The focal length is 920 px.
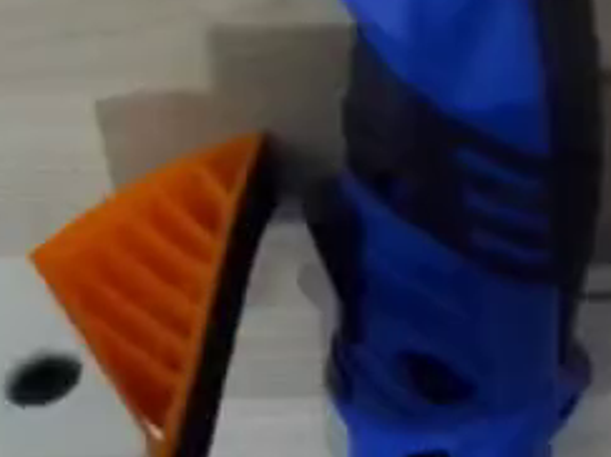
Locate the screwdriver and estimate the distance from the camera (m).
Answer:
[453, 267], 0.170 m

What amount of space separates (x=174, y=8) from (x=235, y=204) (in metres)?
0.04

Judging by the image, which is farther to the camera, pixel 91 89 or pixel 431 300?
pixel 91 89

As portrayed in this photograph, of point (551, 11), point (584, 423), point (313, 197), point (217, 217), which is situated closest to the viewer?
point (551, 11)

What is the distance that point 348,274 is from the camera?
202mm

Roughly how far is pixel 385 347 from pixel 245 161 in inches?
1.99

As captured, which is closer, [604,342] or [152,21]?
[152,21]

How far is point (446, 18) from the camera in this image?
6.46 inches

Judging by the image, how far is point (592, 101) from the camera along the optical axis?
17.7cm

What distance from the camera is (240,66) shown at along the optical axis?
0.644ft

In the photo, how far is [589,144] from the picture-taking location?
0.18 m

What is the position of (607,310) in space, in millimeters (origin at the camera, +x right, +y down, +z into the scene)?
(76, 21, 226)

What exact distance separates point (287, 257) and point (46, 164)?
5.8cm

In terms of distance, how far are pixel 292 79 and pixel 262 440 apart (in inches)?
4.43

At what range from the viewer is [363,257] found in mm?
191

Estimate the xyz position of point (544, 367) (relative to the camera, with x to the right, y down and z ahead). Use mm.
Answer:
(52, 31, 199)

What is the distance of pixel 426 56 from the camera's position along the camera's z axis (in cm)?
17.1

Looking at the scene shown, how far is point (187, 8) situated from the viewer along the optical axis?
19.0 centimetres
